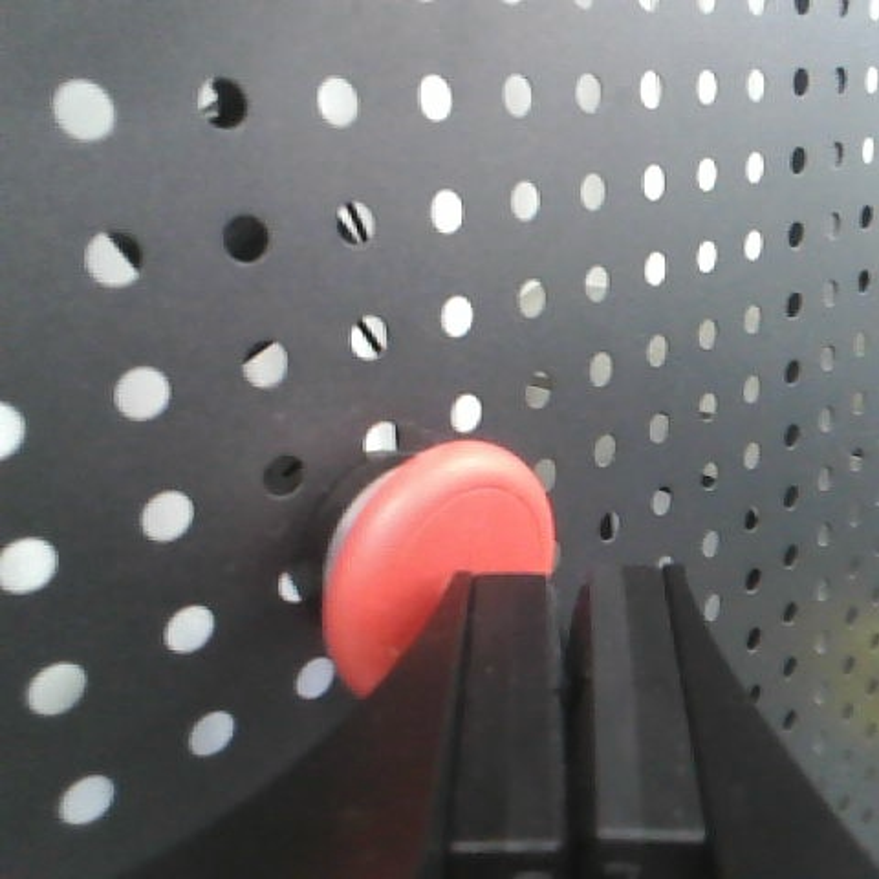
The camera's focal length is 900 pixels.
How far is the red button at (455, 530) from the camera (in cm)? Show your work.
Physical size ≈ 3.5 cm
Edges: (322, 620), (536, 477)
Size in the image = √((536 - 322)² + (620 - 477)²) = 257 px
Depth = focal length · physical size / size in the image = 900 · 3.5 / 257 = 12.3 cm
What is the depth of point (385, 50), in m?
0.13
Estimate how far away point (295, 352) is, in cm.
12.8
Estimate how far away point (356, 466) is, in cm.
13.9
